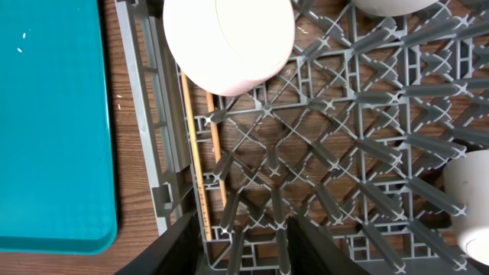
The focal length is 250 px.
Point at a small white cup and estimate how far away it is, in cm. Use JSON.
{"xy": [231, 35], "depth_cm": 17.9}
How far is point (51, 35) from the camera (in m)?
0.308
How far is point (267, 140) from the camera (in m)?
0.303
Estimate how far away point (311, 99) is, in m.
0.276
